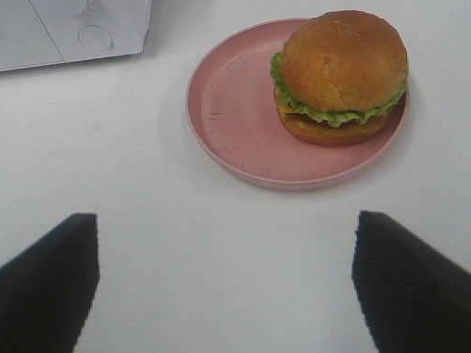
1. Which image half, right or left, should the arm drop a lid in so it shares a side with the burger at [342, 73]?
Right.
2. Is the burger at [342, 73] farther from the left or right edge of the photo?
Left.
